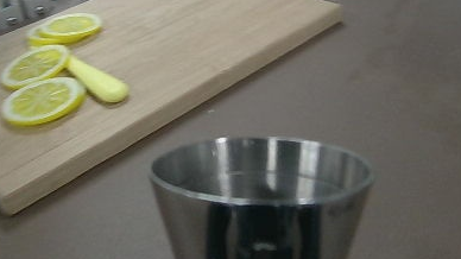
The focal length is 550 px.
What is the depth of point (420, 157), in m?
0.349
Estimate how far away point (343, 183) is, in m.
0.130
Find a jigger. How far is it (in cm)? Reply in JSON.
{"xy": [261, 212], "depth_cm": 10.1}
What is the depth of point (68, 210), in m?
0.351
